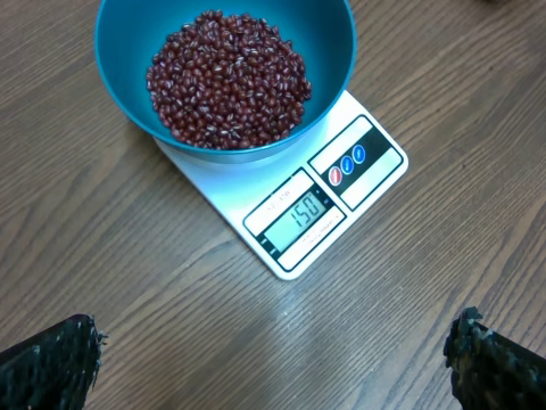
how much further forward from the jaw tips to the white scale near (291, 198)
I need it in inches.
Approximately 7.8 in.
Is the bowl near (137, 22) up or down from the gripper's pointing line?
Move the gripper up.
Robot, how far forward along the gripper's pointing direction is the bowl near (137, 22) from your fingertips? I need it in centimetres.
The bowl near (137, 22) is 22.6 cm ahead.
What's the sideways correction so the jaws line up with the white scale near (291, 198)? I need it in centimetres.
Approximately 1.0 cm right.
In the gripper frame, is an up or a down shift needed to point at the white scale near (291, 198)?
Shift down.
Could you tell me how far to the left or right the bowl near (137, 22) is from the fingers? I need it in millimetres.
103 mm left, more or less.
